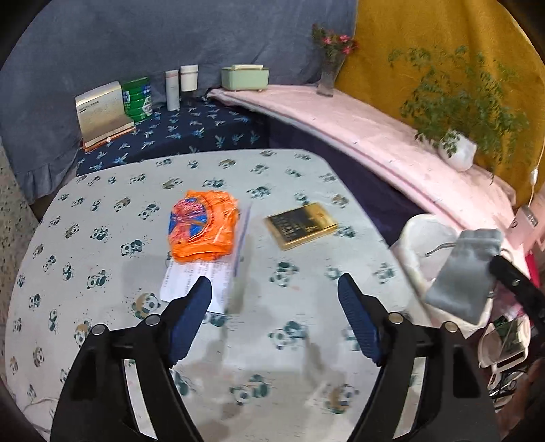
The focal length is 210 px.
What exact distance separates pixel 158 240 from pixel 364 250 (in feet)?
0.94

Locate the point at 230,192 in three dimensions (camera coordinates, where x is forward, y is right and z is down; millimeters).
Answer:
(336, -70, -46)

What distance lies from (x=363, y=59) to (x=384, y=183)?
2.698 ft

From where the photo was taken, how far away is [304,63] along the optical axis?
0.95m

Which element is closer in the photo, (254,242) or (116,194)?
(254,242)

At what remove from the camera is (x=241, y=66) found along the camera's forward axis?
2.265 ft

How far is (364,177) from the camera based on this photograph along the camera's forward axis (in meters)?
0.59

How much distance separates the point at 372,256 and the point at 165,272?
273mm

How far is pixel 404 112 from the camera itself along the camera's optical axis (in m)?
0.60

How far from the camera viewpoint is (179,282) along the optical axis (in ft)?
0.70

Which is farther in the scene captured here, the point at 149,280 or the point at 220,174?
the point at 220,174

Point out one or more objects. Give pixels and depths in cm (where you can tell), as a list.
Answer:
- bin [419,238]: 36.8 cm
- white paper [220,288]: 21.8 cm
- pouch [463,272]
- panda-print table [102,272]: 20.2 cm
- gold box [301,225]: 28.4 cm
- orange wrapper [203,226]: 24.1 cm

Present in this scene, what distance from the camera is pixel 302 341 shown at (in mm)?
185

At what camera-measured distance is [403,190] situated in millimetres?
400

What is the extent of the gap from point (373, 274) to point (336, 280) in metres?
0.06

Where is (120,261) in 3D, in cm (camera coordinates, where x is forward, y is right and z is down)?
(21.9, -20.2, 5.4)

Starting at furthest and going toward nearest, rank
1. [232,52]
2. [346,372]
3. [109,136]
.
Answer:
[232,52], [109,136], [346,372]

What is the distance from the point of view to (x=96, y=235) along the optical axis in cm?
23.9
